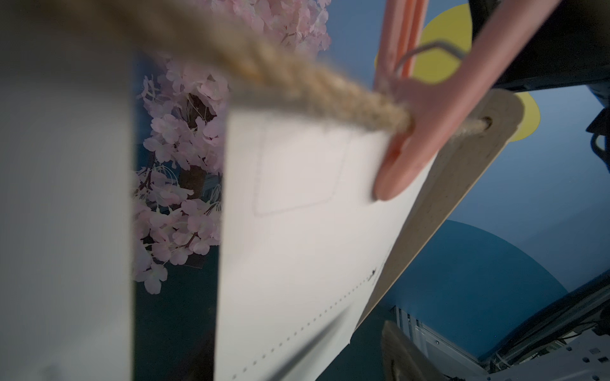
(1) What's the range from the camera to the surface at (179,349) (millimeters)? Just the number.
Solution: 358
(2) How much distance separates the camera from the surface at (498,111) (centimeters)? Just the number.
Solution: 10.6
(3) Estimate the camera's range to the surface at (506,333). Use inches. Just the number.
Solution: 23.8
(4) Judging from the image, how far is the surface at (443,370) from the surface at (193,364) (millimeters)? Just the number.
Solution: 742
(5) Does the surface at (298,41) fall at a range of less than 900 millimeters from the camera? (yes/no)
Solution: yes
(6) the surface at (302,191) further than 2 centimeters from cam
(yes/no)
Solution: yes
